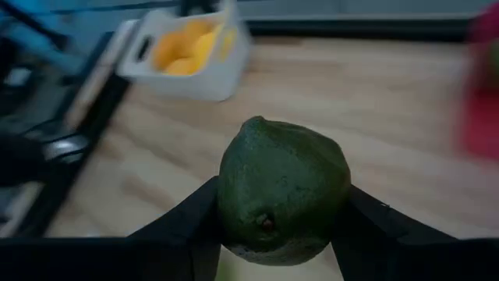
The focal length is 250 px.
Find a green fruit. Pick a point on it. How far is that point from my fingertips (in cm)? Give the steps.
Where the fingertips would meet: pixel (276, 185), depth ≈ 10.9 cm
Green fruit: pixel (284, 176), depth ≈ 7.5 cm
Forward = object depth − fingertip depth = 7.5 − 10.9 = -3.4 cm
Right of the fingertips ≈ -0.1 cm
Down from the fingertips ≈ -0.8 cm
Straight-line distance = √(forward² + right² + down²) = √((-3.4)² + (-0.1)² + (-0.8)²) = 3.5 cm
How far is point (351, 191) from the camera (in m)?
0.087
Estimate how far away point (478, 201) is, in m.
0.221
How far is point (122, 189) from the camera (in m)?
0.432
